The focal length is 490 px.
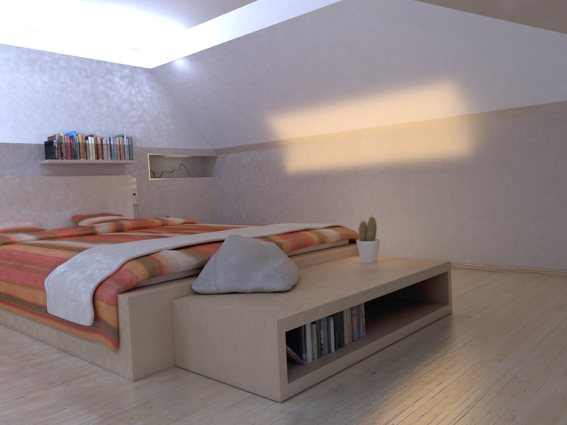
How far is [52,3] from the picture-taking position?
4.03 meters

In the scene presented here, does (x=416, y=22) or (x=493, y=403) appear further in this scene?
(x=416, y=22)

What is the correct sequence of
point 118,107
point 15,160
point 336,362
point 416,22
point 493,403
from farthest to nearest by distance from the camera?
1. point 118,107
2. point 15,160
3. point 416,22
4. point 336,362
5. point 493,403

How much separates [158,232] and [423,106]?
2.45 metres

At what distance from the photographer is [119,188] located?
17.0 ft

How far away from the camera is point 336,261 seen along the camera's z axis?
10.0 feet

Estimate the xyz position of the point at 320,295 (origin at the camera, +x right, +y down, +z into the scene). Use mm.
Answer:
(159, 360, 2124)

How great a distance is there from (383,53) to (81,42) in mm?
3073

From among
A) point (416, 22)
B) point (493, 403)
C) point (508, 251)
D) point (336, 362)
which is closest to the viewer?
point (493, 403)

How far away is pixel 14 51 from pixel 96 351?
351 cm

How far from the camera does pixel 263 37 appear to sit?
4459mm

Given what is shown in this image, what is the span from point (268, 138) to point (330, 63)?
57.0 inches

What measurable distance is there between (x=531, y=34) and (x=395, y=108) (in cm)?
128

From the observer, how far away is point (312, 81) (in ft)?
15.1

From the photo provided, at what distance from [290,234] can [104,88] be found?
320cm

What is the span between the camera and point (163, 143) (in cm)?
571

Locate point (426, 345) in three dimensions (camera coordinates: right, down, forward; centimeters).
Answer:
(68, 63, 234)

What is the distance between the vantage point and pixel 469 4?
133 inches

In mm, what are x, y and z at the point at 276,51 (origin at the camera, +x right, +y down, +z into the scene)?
(-64, -1481, 4521)

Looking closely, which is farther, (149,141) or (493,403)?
(149,141)

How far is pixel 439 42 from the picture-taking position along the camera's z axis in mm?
3693

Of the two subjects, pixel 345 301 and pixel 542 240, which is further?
pixel 542 240

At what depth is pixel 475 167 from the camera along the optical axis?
4117mm
